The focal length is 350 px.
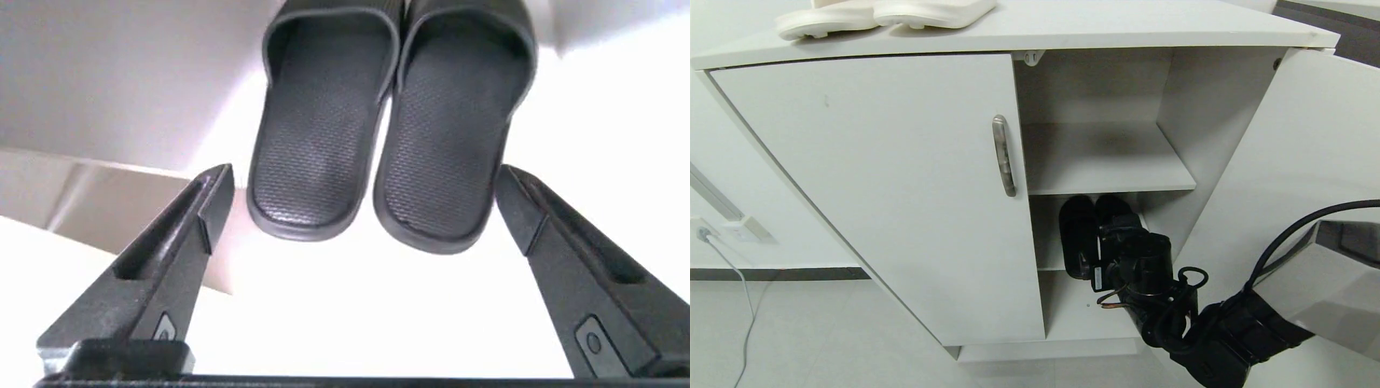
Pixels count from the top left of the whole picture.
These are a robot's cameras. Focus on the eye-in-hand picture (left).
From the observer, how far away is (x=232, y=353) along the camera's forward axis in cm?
29.9
